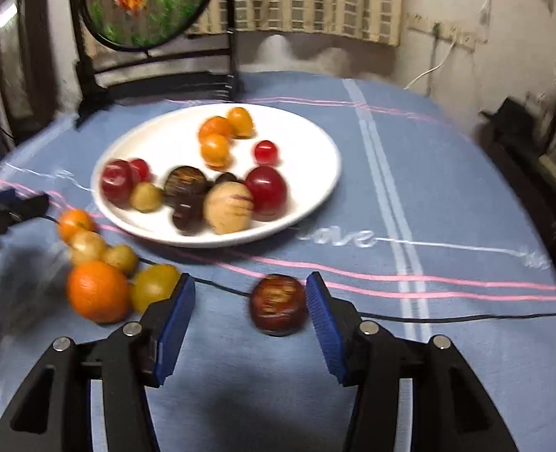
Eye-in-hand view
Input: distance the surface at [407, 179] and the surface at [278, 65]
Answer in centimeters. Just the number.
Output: 91.1
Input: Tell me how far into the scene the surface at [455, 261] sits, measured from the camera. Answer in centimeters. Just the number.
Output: 18.2
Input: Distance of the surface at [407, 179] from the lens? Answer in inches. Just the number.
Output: 10.1
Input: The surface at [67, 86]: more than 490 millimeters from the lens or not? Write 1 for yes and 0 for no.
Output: 1
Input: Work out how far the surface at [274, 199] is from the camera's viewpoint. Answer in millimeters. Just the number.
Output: 197
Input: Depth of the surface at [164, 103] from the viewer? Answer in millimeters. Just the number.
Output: 432
